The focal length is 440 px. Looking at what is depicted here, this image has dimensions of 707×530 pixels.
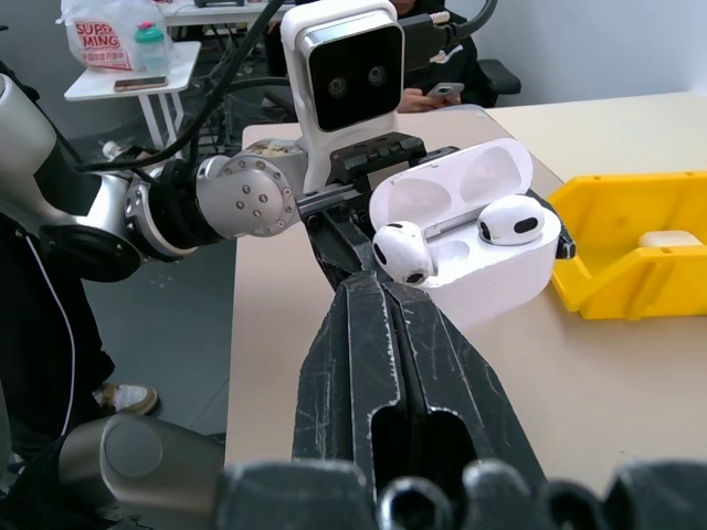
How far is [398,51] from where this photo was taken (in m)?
0.174

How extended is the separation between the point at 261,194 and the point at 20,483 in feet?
1.087

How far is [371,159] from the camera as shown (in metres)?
0.177

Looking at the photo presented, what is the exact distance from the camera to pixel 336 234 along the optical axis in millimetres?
168

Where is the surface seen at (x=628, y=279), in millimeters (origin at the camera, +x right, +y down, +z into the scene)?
(198, 11, 305)

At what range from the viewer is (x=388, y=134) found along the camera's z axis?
19.7 cm

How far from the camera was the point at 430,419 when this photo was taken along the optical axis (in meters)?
0.059

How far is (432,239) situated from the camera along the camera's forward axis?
13.6 cm

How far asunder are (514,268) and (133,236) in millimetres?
265

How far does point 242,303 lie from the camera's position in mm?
371

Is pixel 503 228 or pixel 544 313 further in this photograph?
pixel 544 313

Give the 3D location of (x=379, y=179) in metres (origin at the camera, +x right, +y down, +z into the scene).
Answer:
(0.013, -0.035, 0.181)

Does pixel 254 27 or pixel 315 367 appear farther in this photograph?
pixel 254 27

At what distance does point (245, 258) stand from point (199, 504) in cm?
22.6

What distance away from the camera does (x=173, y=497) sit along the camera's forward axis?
14.86 inches

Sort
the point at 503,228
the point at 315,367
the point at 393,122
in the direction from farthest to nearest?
the point at 393,122 > the point at 503,228 > the point at 315,367

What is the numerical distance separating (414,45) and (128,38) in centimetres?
134.0

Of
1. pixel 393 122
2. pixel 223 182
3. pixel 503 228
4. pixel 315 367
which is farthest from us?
pixel 223 182

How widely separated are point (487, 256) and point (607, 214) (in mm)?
320

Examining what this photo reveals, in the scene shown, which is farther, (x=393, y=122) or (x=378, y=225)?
(x=393, y=122)

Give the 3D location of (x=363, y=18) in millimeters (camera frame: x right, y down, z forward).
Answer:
(6, -94, 165)

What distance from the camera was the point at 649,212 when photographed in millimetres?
385

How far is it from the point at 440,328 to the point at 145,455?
40.0cm
